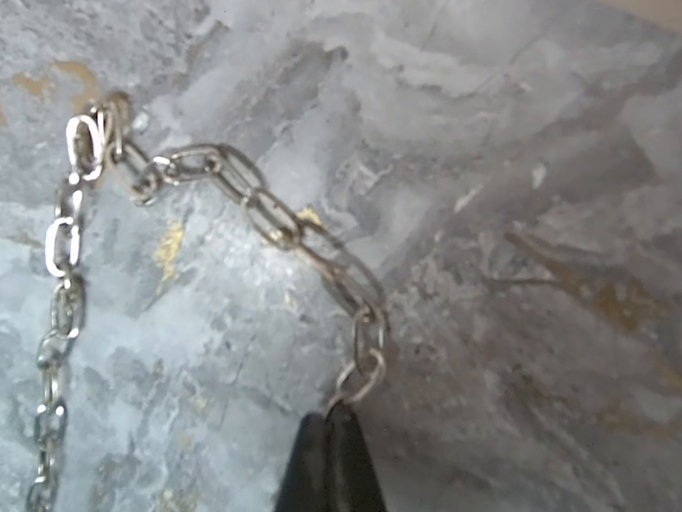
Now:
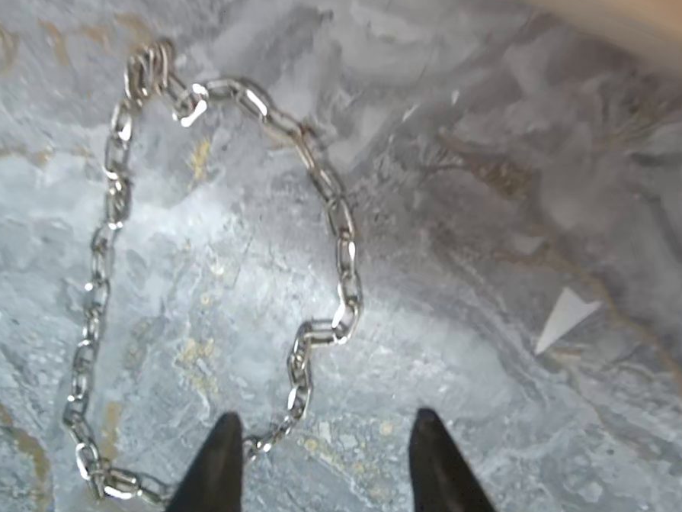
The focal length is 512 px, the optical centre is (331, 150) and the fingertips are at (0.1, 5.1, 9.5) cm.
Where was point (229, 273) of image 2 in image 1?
[214, 409]
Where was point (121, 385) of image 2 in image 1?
out of view
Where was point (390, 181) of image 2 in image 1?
[437, 298]
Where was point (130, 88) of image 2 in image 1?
[77, 158]
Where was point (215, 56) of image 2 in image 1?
[184, 114]
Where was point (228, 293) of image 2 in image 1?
[214, 435]
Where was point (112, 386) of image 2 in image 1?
out of view
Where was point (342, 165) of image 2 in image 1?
[368, 269]
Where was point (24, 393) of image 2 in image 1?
out of view
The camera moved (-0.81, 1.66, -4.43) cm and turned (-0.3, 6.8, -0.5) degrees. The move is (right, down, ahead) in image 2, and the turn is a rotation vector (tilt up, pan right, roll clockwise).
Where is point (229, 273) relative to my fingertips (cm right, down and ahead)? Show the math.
Match in image 1: (214, 409)
Lens distortion: small
With the camera's turn undone = (214, 409) rotated by (0.3, -6.8, 0.5) degrees = (146, 413)
Parallax in y = 413 - 273 = 140 px
Pixels from centre = 413 - 150 = 263 px
Depth = (focal length * move down - pixels from centre * move ahead) / parallax = (512 * 1.66 - 263 * (-4.43)) / 140 = (849.92 - (-1165.09)) / 140 = 2015.01 / 140 = 14.4 cm
Right of the camera ~ -2.9 cm
Down from the camera ~ 3.2 cm
From the fingertips = (right, down, depth) - fingertips = (-2.9, 3.2, 14.4) - (0.1, 5.1, 9.5) = (-3.0, -1.9, 4.9) cm
Between the fingers? no
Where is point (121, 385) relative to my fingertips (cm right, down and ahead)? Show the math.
Match in image 1: out of view, so can't triangulate
Depth ~ 16.0 cm
Right of the camera ~ -6.6 cm
Down from the camera ~ 6.9 cm
From the fingertips = (right, down, depth) - fingertips = (-6.6, 6.9, 16.0) - (0.1, 5.1, 9.5) = (-6.7, 1.8, 6.5) cm
Between the fingers? no
